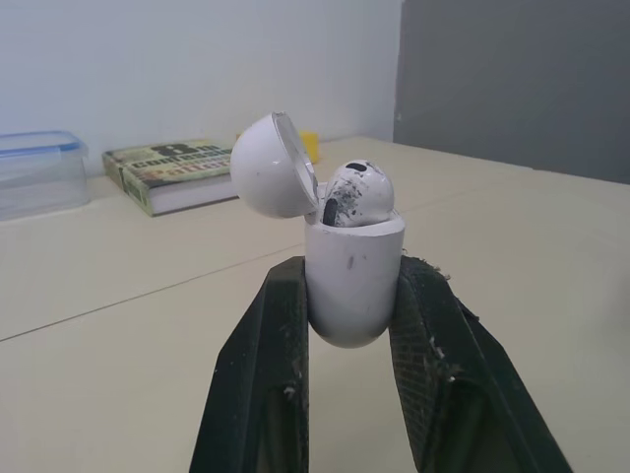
width (the case lid at (273, 166)): 16 millimetres
depth at the white earbud case at (352, 281): 75 millimetres
spatial distance the case lid at (273, 166) to the white earbud case at (352, 281): 27 millimetres
